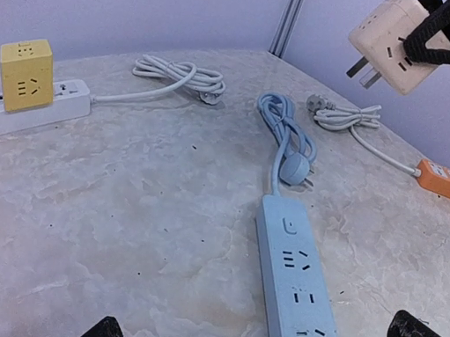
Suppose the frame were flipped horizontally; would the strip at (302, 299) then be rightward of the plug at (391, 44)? yes
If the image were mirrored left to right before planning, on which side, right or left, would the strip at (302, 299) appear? left
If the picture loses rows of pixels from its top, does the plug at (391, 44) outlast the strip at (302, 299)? no
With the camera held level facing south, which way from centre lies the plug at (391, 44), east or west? west
